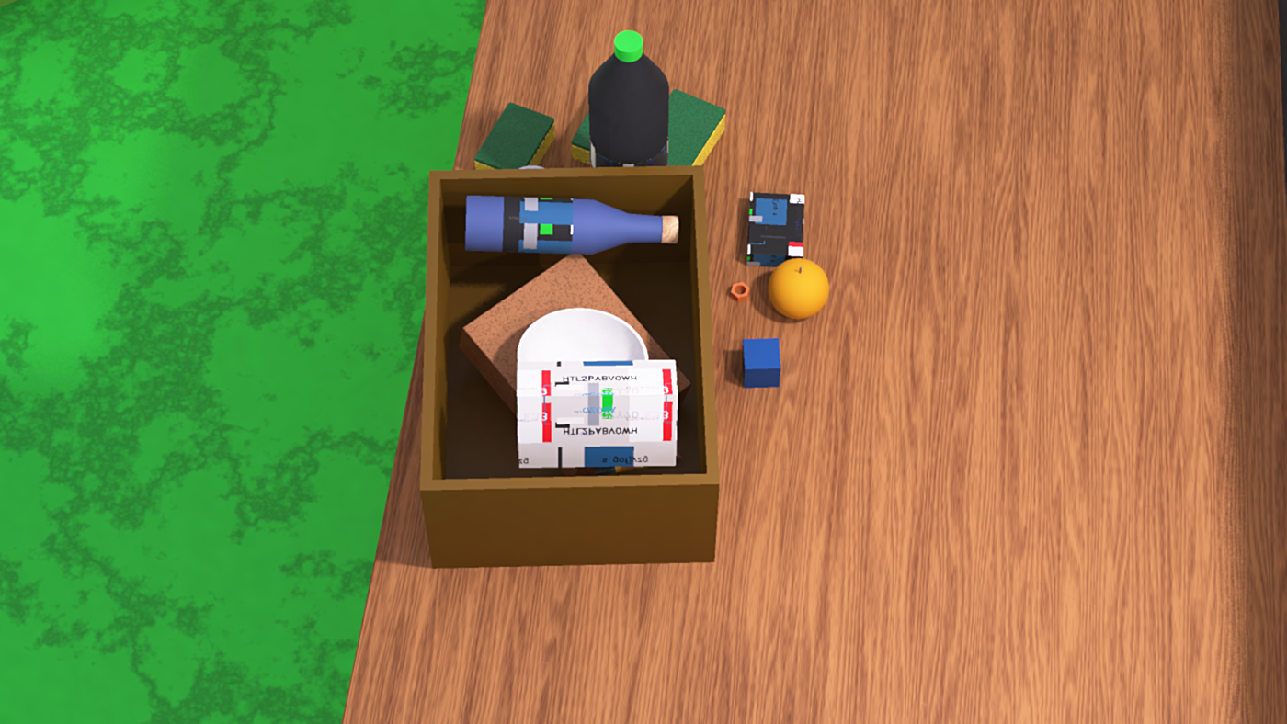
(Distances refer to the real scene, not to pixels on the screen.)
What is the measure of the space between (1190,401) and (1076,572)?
0.853 feet

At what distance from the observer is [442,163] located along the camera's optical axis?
384.2cm

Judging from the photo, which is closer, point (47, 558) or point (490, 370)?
point (490, 370)

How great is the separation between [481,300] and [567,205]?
0.630 feet

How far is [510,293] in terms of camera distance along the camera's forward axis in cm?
264.5

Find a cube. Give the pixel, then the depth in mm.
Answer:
[761, 363], 2552 mm

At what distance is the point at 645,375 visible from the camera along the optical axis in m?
2.34

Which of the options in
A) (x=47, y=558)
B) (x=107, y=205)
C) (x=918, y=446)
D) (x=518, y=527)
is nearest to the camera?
(x=518, y=527)

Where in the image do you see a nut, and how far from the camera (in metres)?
(740, 288), 2.648 metres

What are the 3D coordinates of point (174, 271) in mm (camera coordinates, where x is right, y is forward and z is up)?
(-755, 3723, 146)

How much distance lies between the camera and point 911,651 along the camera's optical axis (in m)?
2.41

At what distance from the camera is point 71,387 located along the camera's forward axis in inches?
141.94

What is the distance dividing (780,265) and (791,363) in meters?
0.11

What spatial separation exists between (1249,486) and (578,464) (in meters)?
0.74

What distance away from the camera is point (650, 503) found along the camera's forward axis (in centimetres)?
235.2

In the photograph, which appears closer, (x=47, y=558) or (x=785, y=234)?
(x=785, y=234)

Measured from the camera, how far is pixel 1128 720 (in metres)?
2.37

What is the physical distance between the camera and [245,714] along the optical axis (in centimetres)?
331.1

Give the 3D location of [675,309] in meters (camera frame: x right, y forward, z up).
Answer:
(0.036, 2.634, 0.060)
